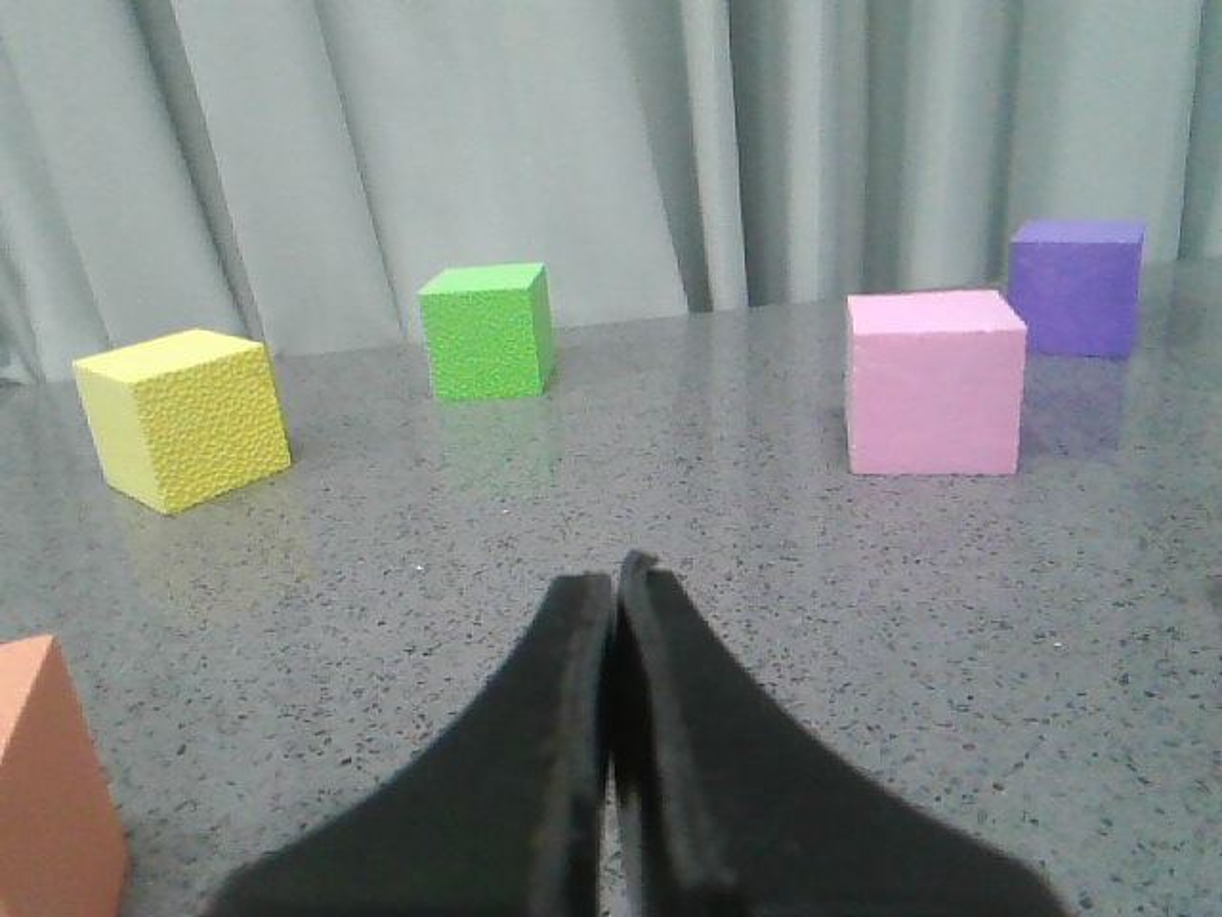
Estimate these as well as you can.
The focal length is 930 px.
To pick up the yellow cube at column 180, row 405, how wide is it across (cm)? 8.3
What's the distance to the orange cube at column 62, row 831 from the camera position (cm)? 18.4
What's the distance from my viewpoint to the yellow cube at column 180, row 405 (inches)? 15.6
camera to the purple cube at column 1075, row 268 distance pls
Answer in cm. 48.2
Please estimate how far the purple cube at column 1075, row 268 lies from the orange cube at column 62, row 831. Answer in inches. 18.9
